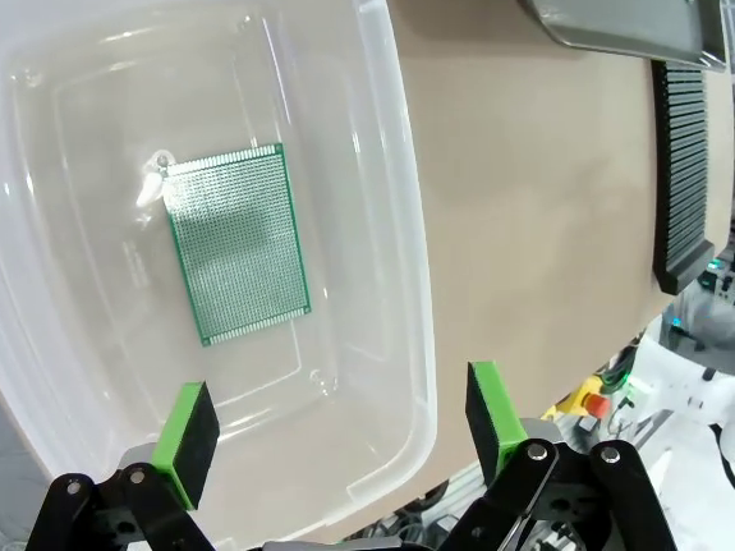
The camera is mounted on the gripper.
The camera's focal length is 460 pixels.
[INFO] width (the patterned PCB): 8.2 centimeters.
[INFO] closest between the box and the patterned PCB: The box.
